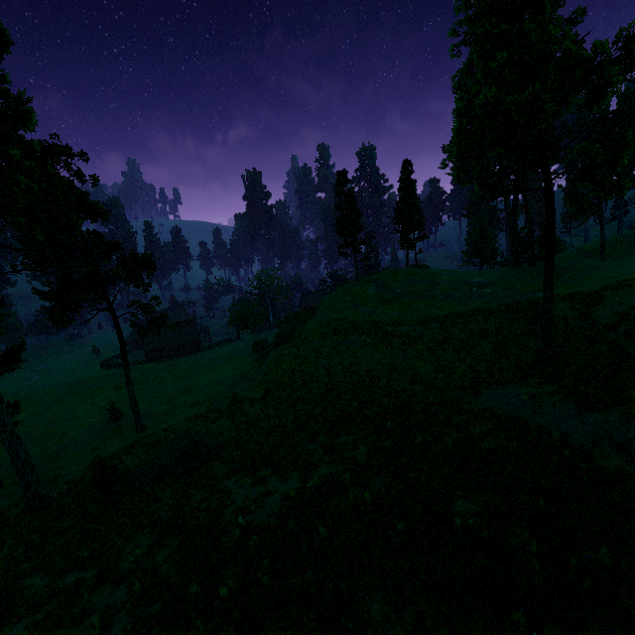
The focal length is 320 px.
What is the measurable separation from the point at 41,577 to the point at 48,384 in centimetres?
6658

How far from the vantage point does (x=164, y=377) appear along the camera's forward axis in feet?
197

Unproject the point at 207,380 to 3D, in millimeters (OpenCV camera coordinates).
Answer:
(-17395, 9996, 50375)

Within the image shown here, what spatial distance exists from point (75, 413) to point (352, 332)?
4489cm

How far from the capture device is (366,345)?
32.0m

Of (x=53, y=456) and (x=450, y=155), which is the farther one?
(x=53, y=456)

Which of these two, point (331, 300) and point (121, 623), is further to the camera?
point (331, 300)

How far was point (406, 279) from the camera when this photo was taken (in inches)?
1857

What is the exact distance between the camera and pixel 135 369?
62781 mm

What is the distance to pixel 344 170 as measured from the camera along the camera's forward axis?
150 feet

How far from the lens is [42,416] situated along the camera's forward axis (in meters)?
49.7

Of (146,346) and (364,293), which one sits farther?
(146,346)

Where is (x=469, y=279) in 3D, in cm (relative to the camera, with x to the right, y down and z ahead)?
(2147, -538, 4475)

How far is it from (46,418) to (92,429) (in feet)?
44.9

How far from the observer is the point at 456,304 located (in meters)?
38.6

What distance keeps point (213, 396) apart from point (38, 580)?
84.7ft

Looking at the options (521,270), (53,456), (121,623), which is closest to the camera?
(121,623)

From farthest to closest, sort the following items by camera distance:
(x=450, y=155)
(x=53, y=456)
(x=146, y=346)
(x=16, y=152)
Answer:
1. (x=146, y=346)
2. (x=53, y=456)
3. (x=16, y=152)
4. (x=450, y=155)

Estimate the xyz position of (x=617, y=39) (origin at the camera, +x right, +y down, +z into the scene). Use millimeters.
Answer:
(12902, -11964, 13648)

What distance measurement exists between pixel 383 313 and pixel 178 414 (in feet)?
93.7

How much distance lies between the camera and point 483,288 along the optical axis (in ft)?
133

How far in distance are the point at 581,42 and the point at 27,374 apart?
115975 millimetres

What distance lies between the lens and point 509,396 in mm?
16453
